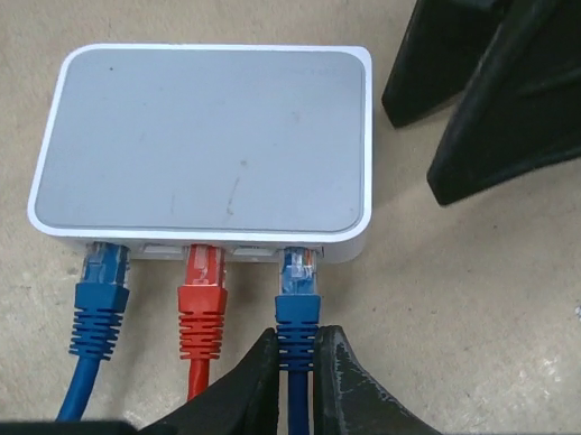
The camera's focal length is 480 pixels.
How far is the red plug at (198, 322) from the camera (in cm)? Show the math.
True size: about 1.2 cm
Edge pixels: (180, 322), (222, 322)
Size in pixels = 222 - 180 = 42 px
Depth = focal length * true size / size in pixels = 480 * 1.2 / 42 = 13.7 cm
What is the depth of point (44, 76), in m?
0.180
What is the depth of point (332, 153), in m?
0.146
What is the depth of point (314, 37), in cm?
19.7
